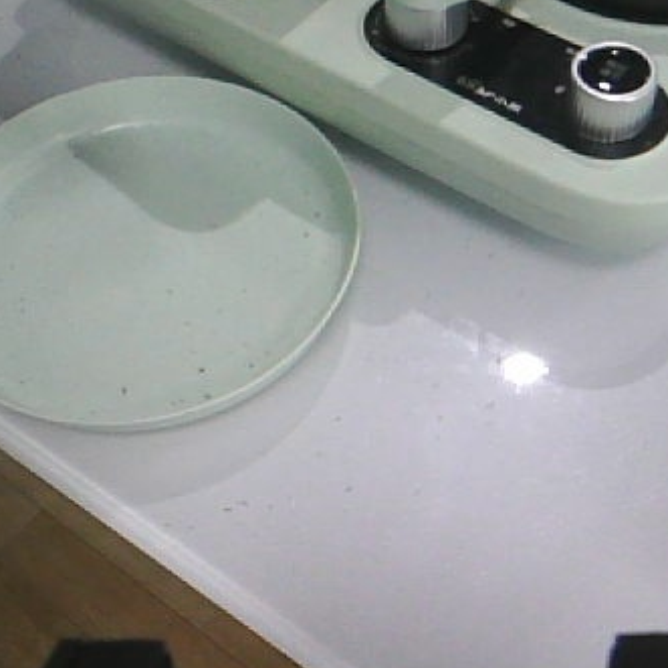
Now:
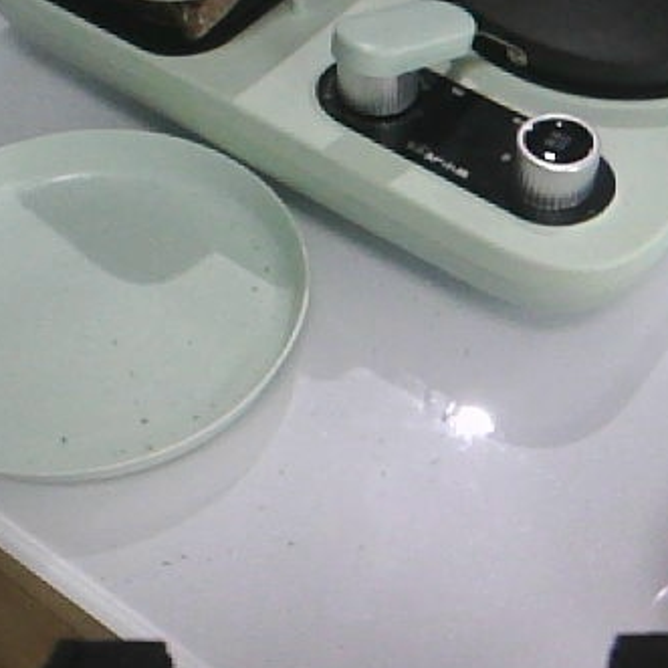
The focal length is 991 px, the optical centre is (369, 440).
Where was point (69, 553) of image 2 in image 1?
[132, 500]
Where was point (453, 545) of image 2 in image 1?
[510, 488]
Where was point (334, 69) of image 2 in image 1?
[381, 4]
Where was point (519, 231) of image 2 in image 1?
[573, 166]
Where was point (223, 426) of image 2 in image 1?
[278, 373]
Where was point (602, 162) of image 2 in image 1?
[659, 91]
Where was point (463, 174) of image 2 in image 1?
[515, 109]
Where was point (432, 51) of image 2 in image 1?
out of view
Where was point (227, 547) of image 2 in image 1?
[285, 493]
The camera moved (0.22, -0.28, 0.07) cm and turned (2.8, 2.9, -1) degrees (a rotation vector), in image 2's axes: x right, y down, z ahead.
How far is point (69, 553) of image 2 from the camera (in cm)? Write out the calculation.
Same point in image 1: (132, 500)
Lens distortion: small
Without the rotation = (132, 500) rotated by (-2.8, -2.9, 1) degrees = (76, 545)
Shift in y = 545 - 553 = -8 px, too small to triangulate
Estimated depth: about 36.9 cm
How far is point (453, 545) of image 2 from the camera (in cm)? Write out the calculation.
Same point in image 1: (510, 488)
Lens distortion: small
Without the rotation = (510, 488) rotated by (-2.8, -2.9, 1) degrees = (458, 538)
Shift in y = 538 - 545 = -7 px, too small to triangulate
Estimated depth: about 37.5 cm
